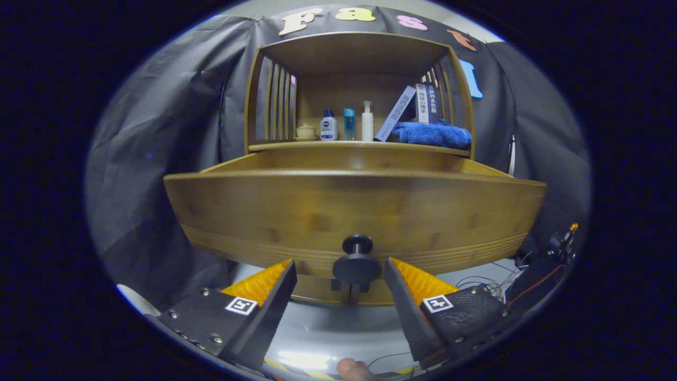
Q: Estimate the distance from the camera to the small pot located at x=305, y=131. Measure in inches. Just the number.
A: 22.9
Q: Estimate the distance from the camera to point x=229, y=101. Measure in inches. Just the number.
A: 22.3
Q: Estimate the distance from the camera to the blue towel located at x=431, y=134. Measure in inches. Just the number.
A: 12.4
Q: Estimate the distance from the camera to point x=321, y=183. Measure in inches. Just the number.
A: 5.0
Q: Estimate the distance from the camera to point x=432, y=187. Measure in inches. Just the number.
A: 4.7
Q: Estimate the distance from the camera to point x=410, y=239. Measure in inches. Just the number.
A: 5.5
